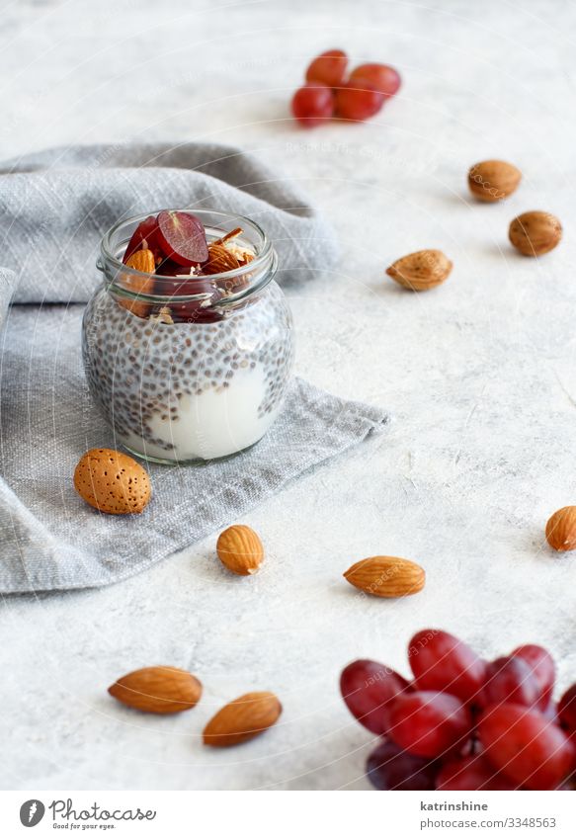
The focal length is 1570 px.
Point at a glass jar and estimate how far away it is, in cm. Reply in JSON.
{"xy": [189, 350], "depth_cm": 47.9}
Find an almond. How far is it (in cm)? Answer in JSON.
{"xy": [157, 690], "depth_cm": 42.3}
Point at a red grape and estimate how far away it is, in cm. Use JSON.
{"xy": [428, 722], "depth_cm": 39.1}
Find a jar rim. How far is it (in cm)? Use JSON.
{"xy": [201, 277], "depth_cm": 47.3}
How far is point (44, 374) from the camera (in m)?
0.548
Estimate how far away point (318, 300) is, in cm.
60.3
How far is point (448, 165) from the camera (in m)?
0.707
